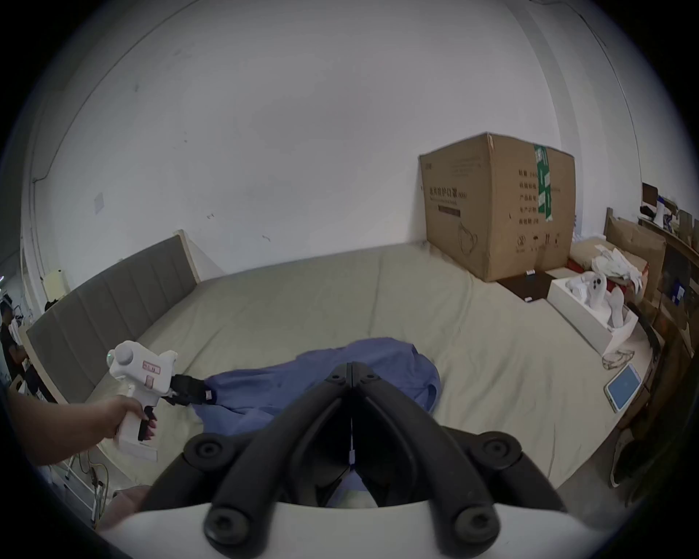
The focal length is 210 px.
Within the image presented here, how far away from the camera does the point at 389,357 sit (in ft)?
1.177

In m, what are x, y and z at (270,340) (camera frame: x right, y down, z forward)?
(-0.213, 0.165, 0.518)

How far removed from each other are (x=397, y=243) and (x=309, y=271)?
532 mm

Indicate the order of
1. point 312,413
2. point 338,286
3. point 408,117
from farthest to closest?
1. point 408,117
2. point 338,286
3. point 312,413

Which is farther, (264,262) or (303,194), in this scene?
(264,262)

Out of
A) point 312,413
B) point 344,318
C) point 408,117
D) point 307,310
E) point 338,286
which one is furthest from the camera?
point 408,117

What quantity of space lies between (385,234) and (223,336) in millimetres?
946

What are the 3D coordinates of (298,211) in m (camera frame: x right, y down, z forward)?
(-0.278, -0.372, 1.073)

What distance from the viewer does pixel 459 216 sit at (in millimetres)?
729

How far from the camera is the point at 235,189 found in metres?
0.993

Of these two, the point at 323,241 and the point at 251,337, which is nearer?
the point at 251,337

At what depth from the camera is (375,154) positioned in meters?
0.963

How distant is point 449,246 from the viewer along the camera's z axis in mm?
878

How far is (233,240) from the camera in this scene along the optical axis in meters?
1.112

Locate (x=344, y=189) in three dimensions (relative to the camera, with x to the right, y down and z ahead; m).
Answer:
(-0.024, -0.483, 1.036)

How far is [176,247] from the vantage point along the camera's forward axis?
0.980 metres

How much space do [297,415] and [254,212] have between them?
120.2cm

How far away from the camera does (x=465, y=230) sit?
70.7 cm

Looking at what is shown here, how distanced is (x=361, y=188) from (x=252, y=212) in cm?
62.7

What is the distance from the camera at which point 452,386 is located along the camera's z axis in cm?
31.3

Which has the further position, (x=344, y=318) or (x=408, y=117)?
(x=408, y=117)

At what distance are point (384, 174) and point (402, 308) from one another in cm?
78.2

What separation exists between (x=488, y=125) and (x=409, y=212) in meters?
0.820
